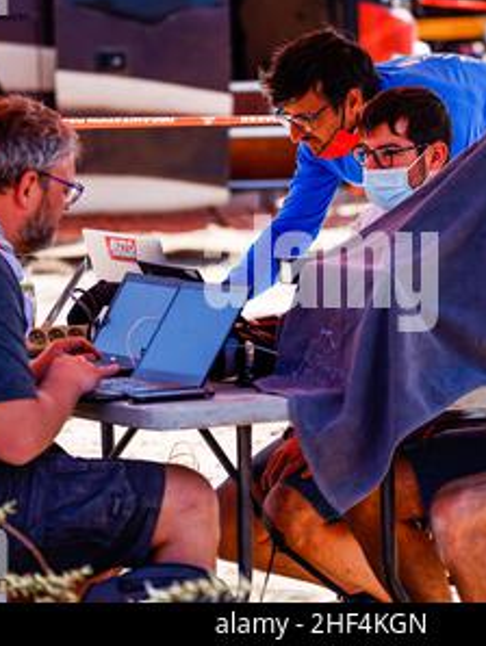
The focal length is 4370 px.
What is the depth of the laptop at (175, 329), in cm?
806.2
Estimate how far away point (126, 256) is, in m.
8.914
